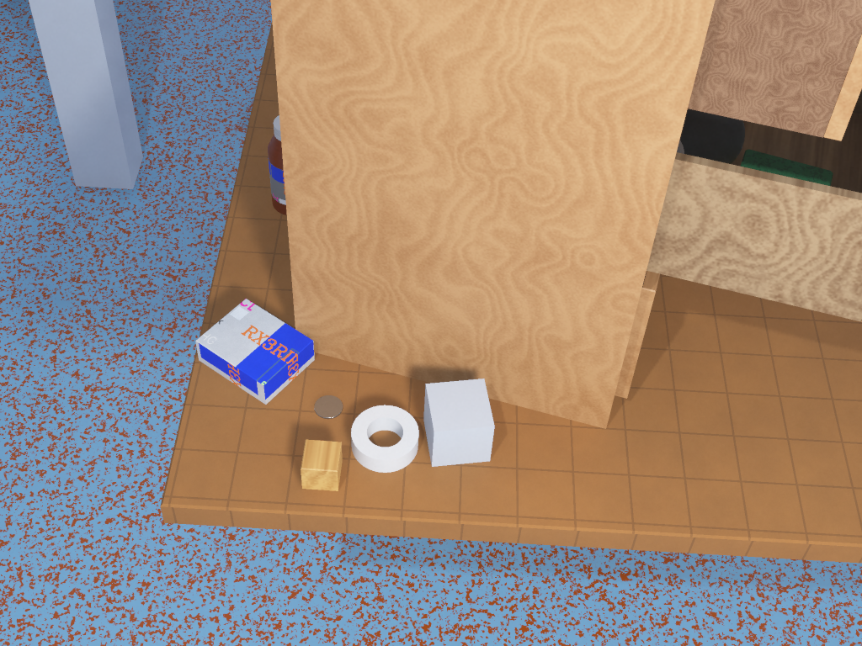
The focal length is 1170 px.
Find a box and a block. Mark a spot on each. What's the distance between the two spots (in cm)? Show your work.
Box: at (255, 351), depth ≈ 106.4 cm
Block: at (321, 465), depth ≈ 98.3 cm
Gap across the image ≈ 11.6 cm
Depth gap = 106.4 - 98.3 = 8.1 cm
Straight-line distance = √(gap across the image² + depth gap²) = √(11.6² + 8.1²) = 14.1 cm
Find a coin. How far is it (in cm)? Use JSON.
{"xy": [328, 407], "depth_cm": 105.9}
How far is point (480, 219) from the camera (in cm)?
91.6
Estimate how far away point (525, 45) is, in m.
0.786
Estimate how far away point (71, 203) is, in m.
2.436
